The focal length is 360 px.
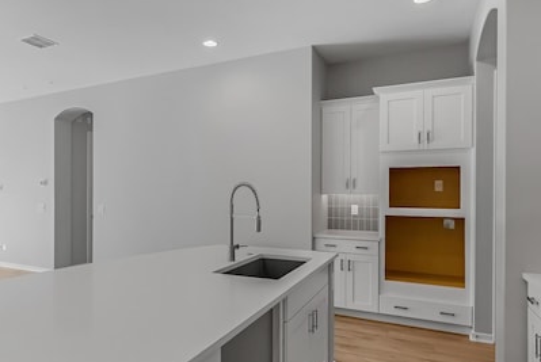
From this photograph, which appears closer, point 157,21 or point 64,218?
point 157,21

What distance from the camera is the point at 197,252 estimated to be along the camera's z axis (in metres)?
2.57

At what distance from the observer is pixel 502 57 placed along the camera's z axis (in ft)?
7.68

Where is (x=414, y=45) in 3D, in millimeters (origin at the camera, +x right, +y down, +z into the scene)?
(1551, -1480, 4201)

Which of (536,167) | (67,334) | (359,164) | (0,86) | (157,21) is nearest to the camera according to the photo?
(67,334)

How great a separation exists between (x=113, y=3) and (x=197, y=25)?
31.2 inches

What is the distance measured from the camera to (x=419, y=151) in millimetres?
3786

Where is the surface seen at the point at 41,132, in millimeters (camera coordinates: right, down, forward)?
(-3844, -814, 5740)

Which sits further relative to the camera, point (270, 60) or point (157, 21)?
point (270, 60)

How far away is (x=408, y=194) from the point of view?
163 inches

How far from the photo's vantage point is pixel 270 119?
167 inches

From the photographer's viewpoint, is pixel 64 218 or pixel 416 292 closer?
pixel 416 292

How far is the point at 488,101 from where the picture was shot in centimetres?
343

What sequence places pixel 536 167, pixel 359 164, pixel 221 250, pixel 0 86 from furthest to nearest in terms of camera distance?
pixel 0 86, pixel 359 164, pixel 221 250, pixel 536 167

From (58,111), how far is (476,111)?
5.69 meters

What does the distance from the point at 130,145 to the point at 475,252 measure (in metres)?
4.34

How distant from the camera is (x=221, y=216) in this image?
14.6ft

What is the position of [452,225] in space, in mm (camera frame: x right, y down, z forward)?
(1875, 477, 3964)

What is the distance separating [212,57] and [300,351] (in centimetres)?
353

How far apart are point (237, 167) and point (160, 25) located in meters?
1.75

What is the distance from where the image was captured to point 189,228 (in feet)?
15.2

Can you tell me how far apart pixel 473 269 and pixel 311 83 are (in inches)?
96.4

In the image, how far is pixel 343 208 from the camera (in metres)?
4.53
